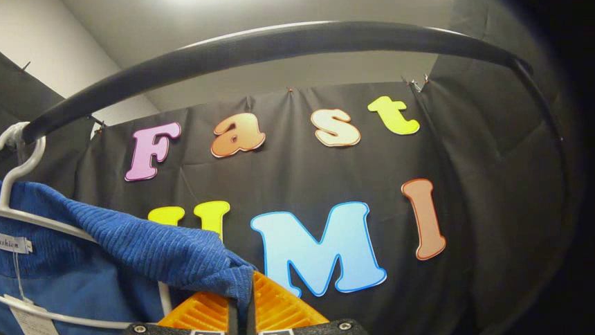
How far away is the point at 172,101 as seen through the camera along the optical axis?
2.199 m

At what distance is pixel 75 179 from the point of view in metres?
0.632

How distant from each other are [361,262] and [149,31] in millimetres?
2367

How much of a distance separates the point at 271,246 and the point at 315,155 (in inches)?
14.61

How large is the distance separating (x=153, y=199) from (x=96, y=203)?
0.287 meters

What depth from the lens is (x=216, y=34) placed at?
157.5cm

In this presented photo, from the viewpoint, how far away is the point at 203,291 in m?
0.097

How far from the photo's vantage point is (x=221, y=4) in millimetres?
1291

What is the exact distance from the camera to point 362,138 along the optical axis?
2.632 feet

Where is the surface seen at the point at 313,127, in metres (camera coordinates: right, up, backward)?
(0.064, 0.175, -0.845)

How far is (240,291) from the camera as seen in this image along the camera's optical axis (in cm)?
9.9

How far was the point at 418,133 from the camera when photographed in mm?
814

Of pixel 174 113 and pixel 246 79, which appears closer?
pixel 174 113

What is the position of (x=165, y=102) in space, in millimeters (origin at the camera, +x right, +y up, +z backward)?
(-1527, 901, -2185)

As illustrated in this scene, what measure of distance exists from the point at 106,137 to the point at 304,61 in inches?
76.99

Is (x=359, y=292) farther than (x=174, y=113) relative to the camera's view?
No

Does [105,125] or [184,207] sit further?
[105,125]
